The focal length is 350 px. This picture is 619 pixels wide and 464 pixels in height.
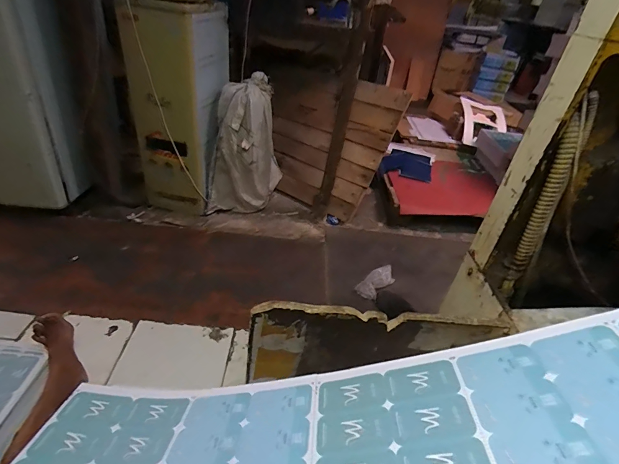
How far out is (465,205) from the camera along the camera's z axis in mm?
1868

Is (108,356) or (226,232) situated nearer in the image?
(108,356)

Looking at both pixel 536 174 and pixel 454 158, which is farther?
pixel 454 158

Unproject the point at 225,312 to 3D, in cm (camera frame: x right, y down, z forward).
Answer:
(-28.4, 27.3, 119.8)

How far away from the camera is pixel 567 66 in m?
0.605

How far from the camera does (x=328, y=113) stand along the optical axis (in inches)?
68.59

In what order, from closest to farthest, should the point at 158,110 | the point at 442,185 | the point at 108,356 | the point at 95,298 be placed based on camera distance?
the point at 108,356, the point at 95,298, the point at 158,110, the point at 442,185

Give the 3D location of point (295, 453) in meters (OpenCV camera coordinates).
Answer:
(-0.018, 0.274, 0.437)

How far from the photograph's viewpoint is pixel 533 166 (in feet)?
2.212

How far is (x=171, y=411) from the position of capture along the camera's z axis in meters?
0.539

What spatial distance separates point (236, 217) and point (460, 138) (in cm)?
169.7

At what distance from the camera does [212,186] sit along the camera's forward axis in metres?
1.560

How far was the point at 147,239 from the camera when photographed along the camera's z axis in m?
1.447

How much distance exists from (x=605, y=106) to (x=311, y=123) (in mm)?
1299

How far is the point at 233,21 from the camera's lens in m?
1.468

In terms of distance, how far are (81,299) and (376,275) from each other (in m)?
1.038

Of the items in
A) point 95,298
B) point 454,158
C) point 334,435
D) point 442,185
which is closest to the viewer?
point 334,435

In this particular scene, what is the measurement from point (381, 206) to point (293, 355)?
1264mm

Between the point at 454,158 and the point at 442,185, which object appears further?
the point at 454,158

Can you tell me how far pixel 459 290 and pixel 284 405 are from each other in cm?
57.5

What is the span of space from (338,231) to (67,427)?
4.150 ft

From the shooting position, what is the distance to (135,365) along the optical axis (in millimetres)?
1007

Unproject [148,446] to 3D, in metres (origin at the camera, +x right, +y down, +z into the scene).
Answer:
(-0.221, 0.296, 0.486)
